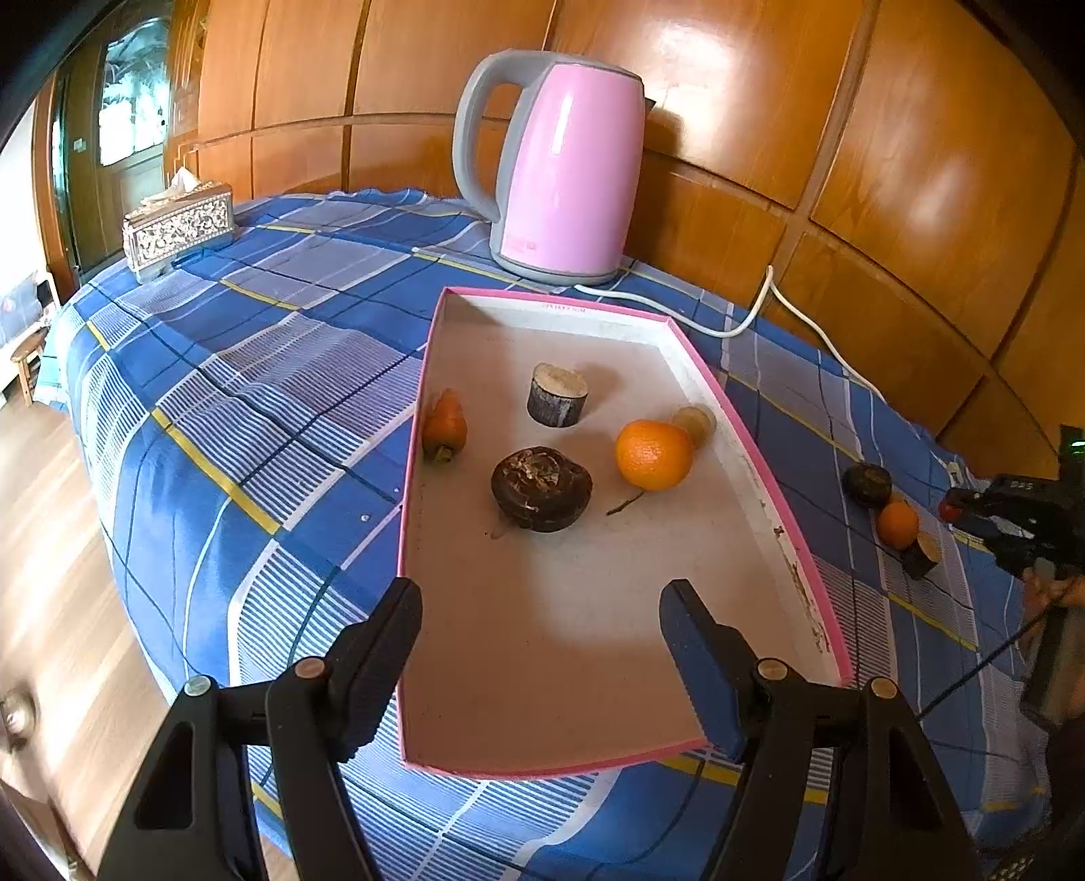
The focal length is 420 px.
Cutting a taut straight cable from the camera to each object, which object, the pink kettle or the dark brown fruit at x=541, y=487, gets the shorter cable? the dark brown fruit
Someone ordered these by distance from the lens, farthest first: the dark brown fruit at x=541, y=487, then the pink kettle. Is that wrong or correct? wrong
